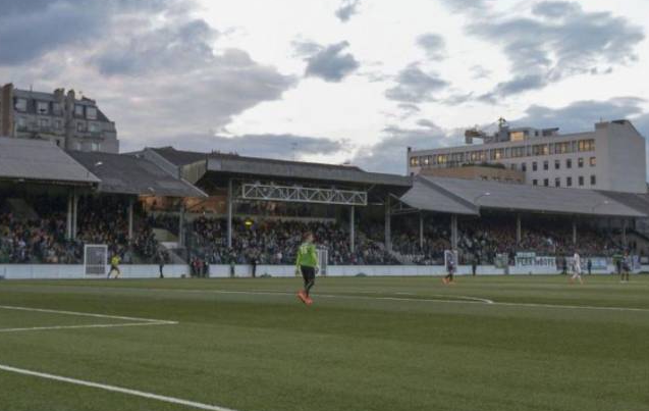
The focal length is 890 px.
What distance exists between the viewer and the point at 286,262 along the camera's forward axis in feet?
233

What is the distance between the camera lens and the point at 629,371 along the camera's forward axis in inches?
399

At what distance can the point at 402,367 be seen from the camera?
10.5 m

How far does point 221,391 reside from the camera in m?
8.70

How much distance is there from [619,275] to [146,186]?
36.4m

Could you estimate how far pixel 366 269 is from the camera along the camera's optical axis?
2806 inches

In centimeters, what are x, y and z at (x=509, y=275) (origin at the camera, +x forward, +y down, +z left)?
(7008, 558, -1471)

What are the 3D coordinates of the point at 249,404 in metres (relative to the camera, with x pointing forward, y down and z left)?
(7.96, 1.76, 0.67)

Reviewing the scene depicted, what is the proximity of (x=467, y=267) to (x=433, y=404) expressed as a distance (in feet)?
234

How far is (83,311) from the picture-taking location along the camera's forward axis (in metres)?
20.1

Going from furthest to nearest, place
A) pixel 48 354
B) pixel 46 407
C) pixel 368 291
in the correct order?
pixel 368 291, pixel 48 354, pixel 46 407

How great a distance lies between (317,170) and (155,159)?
551 inches

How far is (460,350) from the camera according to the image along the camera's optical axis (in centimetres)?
1235

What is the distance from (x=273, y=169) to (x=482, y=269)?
20966 millimetres

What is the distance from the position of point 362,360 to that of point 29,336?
5.82m

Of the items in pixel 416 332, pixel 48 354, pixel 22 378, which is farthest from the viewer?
pixel 416 332

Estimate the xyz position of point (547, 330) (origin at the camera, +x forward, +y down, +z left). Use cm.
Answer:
(1541, 219, -389)

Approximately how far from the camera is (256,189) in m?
72.9

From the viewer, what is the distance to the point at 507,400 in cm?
820

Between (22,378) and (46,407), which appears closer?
(46,407)

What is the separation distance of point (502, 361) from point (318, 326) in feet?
18.7

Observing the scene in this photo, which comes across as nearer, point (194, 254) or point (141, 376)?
point (141, 376)

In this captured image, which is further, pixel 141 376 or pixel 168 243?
pixel 168 243
